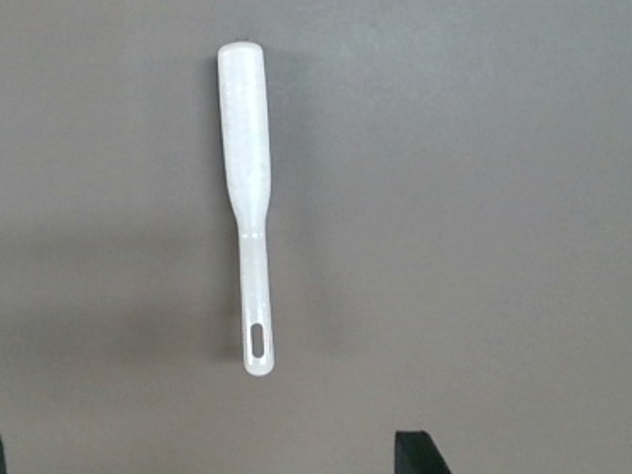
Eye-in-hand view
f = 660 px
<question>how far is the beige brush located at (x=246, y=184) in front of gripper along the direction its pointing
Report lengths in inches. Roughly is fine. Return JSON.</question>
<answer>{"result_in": 16}</answer>
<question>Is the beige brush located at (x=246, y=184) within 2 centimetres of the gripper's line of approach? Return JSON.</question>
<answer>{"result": false}</answer>
